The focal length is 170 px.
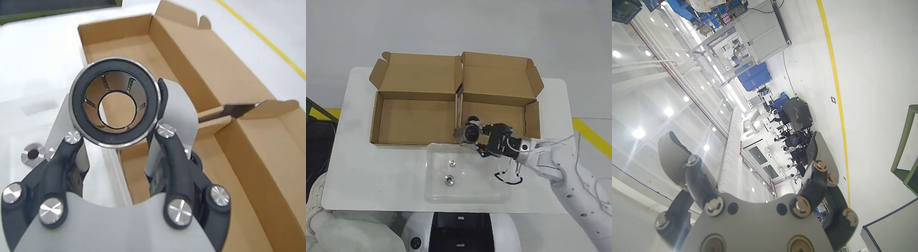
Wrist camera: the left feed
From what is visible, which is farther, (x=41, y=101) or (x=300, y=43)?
(x=300, y=43)

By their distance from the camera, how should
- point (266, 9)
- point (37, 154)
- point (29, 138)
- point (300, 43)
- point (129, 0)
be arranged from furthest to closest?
point (266, 9) > point (300, 43) > point (129, 0) > point (29, 138) > point (37, 154)

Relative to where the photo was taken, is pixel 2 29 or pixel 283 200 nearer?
pixel 283 200

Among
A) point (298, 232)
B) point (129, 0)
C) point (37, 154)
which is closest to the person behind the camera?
point (37, 154)

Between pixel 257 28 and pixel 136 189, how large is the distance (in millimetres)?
2087

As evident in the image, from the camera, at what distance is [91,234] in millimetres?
58

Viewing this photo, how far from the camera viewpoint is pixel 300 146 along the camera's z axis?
435 mm

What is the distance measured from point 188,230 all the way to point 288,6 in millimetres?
3226

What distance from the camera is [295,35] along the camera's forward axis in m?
1.830

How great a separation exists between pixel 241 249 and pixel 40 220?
35.3cm

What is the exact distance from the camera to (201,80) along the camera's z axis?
0.365m

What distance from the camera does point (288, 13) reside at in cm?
206.8

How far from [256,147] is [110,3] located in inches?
38.62

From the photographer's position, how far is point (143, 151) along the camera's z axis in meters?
0.323

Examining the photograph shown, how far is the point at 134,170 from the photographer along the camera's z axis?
32.8 cm

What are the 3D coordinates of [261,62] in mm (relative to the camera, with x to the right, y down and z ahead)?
(903, -526, 1456)

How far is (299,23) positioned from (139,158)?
275.8 centimetres

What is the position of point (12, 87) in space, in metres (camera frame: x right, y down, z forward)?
(-0.327, -0.084, 0.343)

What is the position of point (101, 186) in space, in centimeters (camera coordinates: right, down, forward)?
(-9.0, 10.4, 30.8)

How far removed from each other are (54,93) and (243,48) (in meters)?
1.675

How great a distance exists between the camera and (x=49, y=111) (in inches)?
11.44

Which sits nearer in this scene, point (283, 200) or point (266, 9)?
point (283, 200)

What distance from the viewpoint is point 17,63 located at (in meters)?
0.370
